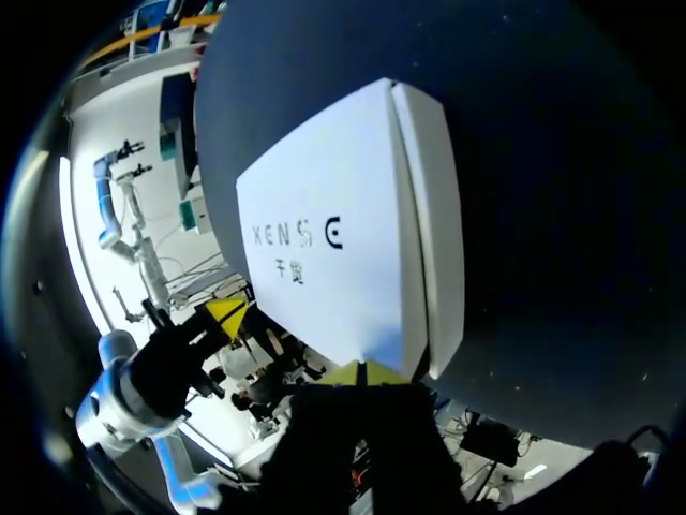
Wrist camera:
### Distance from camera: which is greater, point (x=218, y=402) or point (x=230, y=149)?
point (x=218, y=402)

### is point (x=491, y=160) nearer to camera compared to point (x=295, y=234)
yes

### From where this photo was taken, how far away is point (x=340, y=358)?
approximately 5.0 in

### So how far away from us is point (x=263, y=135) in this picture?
approximately 8.0 in

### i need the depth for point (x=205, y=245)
approximately 98.7 in

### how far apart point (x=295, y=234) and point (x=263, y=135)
approximately 6.5 in

